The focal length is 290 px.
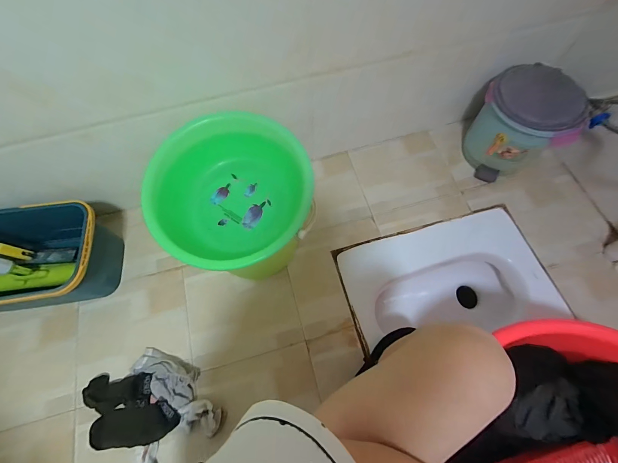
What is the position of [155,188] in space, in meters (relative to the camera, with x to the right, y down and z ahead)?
(-0.311, -0.087, 0.579)

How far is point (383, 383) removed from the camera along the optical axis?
340mm

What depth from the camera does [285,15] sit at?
626 millimetres

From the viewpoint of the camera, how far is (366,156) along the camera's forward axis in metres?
1.02

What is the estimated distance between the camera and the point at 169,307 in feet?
2.64

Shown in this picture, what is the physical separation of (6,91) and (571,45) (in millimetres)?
1362

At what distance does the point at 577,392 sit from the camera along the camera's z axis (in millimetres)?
599

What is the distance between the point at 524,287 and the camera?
82.8cm

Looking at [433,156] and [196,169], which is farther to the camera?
[433,156]

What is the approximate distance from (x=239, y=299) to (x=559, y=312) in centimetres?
90.2

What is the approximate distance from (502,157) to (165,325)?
3.581ft

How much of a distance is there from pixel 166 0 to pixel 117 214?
2.136 ft

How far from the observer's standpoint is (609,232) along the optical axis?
85.4 centimetres

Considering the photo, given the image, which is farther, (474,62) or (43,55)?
(474,62)

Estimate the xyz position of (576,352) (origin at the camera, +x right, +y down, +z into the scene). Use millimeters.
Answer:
(672, 304, 721)

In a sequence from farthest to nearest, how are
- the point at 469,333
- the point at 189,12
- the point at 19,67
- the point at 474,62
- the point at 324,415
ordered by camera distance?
the point at 474,62 → the point at 189,12 → the point at 19,67 → the point at 324,415 → the point at 469,333

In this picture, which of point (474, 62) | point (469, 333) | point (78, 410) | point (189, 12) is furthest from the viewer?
point (474, 62)

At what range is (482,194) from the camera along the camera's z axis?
36.98 inches

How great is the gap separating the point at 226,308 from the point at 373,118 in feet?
2.56

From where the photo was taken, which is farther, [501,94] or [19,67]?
[501,94]

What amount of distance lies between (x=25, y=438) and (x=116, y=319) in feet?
1.05

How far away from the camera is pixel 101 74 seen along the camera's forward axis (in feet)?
1.83

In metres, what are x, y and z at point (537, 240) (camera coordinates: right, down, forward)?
(0.704, 0.027, 0.884)
